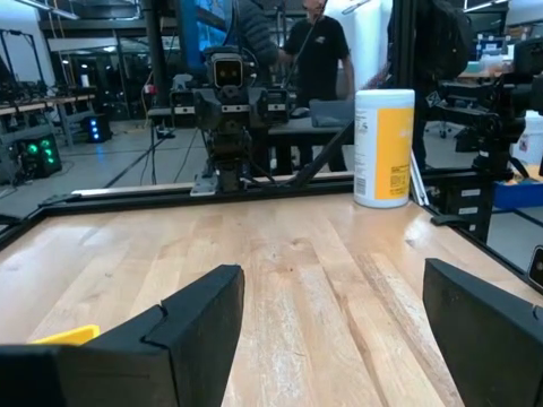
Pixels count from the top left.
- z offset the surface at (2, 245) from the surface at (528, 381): 54.8 centimeters.
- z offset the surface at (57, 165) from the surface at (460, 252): 402.0 centimeters.
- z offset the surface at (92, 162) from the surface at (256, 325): 440.5 centimeters.
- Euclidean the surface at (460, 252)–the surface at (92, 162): 501.4 centimeters.
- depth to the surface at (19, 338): 39.2 centimeters.
